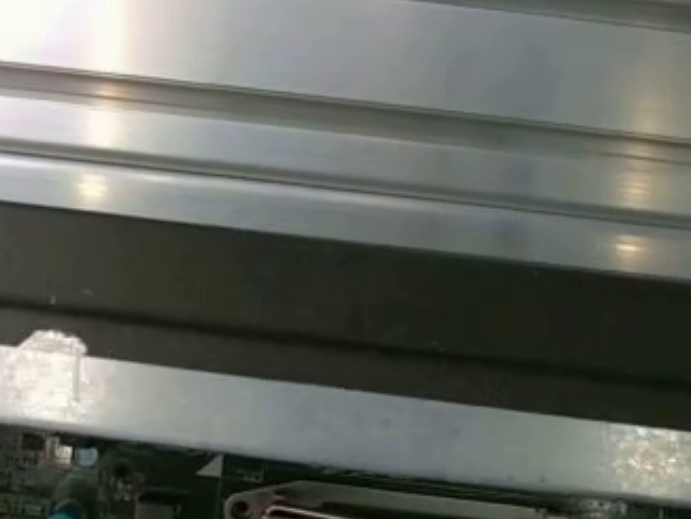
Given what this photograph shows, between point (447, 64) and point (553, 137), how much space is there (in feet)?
0.123

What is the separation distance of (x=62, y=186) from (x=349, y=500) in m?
0.120

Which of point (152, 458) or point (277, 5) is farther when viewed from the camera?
point (277, 5)

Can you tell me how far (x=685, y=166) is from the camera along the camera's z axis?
24.7 centimetres

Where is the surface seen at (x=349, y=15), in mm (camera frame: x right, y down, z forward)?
(1, -70, 243)

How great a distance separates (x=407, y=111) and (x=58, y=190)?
0.104m

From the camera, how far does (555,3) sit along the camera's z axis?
246 mm

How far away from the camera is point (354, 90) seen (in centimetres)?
24.3

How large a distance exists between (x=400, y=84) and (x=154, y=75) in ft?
0.234

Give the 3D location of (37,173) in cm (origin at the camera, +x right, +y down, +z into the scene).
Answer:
(-8.9, -2.5, 23.9)

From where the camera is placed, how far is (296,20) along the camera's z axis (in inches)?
9.52

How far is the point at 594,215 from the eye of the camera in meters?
0.248

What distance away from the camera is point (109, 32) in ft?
0.781

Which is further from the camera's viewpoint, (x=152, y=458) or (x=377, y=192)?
(x=377, y=192)

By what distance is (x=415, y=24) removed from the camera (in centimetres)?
24.4

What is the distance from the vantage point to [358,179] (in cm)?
24.6

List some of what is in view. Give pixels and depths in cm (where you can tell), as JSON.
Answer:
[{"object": "case wall", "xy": [266, 424]}, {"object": "ribbed table", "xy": [268, 47], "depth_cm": 24.1}]
